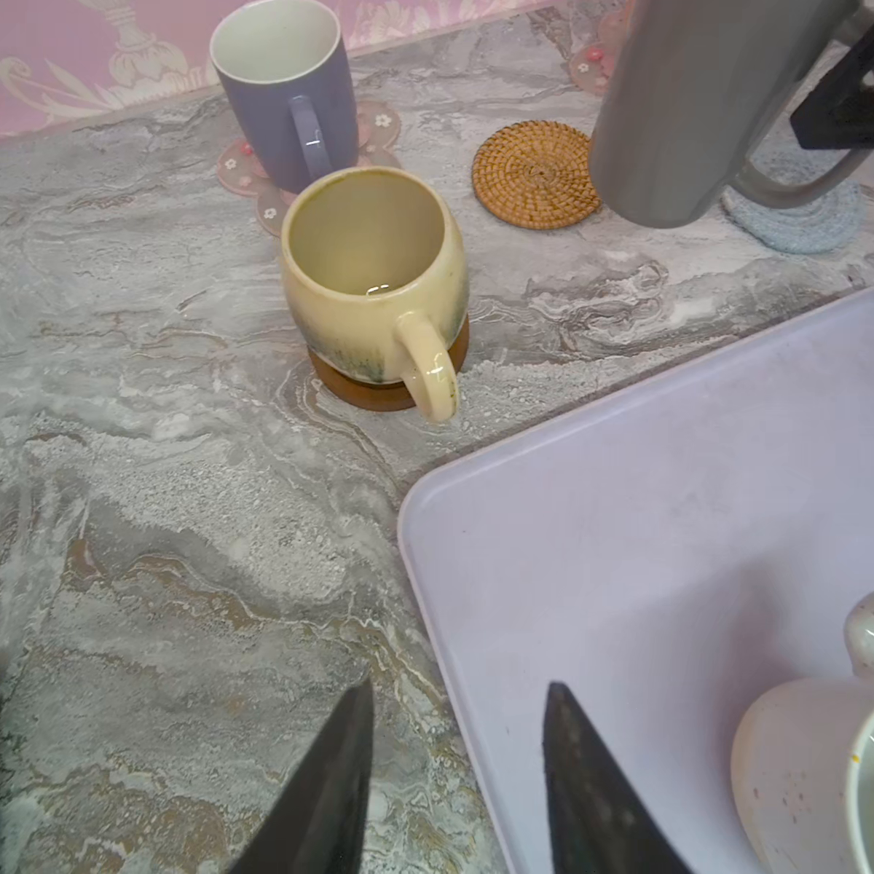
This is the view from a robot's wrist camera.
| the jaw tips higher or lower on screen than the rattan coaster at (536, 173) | lower |
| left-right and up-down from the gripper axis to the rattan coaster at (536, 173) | right: 0.062 m; up: 0.082 m |
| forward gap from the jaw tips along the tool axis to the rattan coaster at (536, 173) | 0.367 m |
